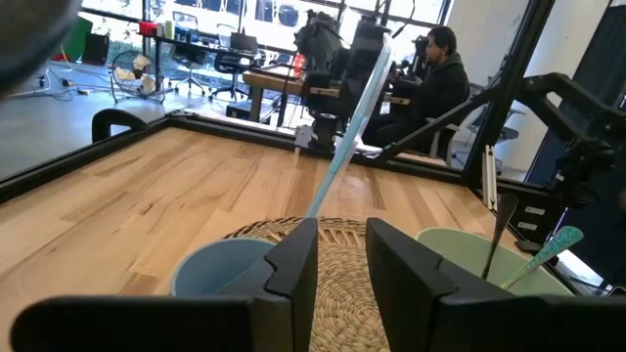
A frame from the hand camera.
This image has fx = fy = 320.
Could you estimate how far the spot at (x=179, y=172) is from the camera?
53.7 centimetres
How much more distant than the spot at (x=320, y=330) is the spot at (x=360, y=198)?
29.3 centimetres
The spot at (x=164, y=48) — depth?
398.6 centimetres
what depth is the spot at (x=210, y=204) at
46.3 centimetres
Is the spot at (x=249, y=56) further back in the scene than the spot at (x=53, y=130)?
yes
